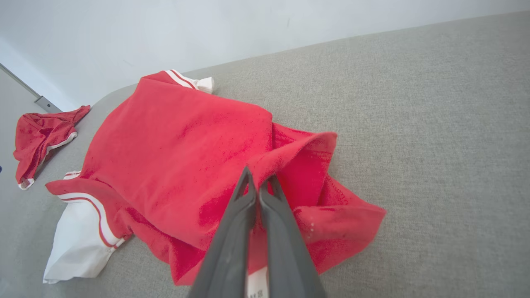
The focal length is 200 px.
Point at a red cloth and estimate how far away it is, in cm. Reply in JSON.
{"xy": [181, 137], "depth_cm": 24.4}
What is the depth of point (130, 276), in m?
0.197
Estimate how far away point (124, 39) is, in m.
0.628
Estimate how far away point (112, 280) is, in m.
0.205
